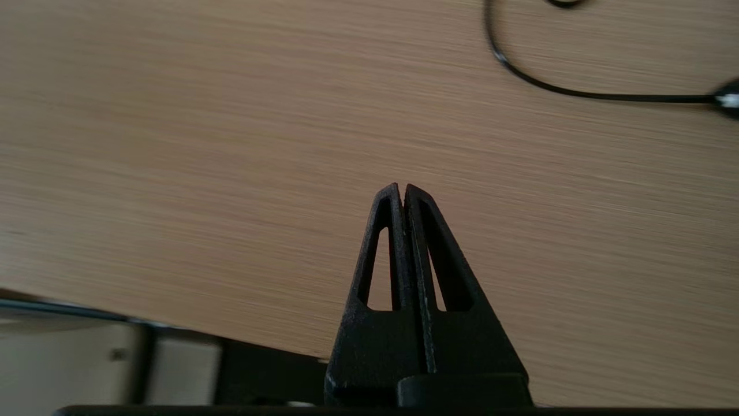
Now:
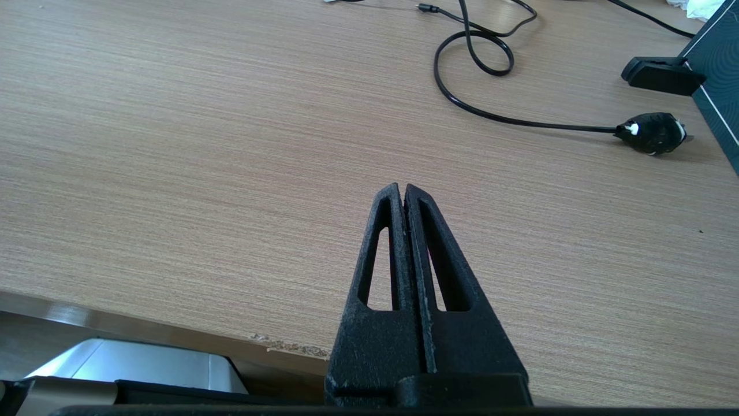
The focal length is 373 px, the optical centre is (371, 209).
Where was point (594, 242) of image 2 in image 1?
[636, 253]
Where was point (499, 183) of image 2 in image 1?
[544, 180]
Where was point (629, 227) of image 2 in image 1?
[684, 232]
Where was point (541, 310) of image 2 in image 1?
[563, 330]
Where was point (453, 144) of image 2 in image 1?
[497, 128]
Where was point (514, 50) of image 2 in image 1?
out of view
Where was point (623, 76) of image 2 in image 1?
out of view
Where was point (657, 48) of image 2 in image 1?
out of view
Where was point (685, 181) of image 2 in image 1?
out of view
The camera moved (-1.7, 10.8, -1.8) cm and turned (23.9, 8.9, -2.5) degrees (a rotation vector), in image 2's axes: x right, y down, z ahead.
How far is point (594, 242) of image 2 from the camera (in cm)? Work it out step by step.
In image 1: (636, 253)
Lens distortion: small
Corrected for the turn = (636, 253) rotated by (-23.9, -8.9, 2.5) degrees = (582, 428)
Parallax in y = 428 - 242 = 186 px
Pixels from centre = 428 - 209 = 219 px
Depth = (focal length * move down - pixels from centre * move ahead) / parallax = (373 * 10.8 - 219 * (-1.8)) / 186 = (4028.4 - (-394.2)) / 186 = 4422.6 / 186 = 23.8 cm
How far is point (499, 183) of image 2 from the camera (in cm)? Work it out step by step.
In image 1: (544, 180)
Lens distortion: small
Corrected for the turn = (544, 180) rotated by (-23.9, -8.9, 2.5) degrees = (483, 345)
Parallax in y = 345 - 183 = 162 px
Pixels from centre = 345 - 209 = 136 px
Depth = (focal length * move down - pixels from centre * move ahead) / parallax = (373 * 10.8 - 136 * (-1.8)) / 162 = (4028.4 - (-244.8)) / 162 = 4273.2 / 162 = 26.4 cm
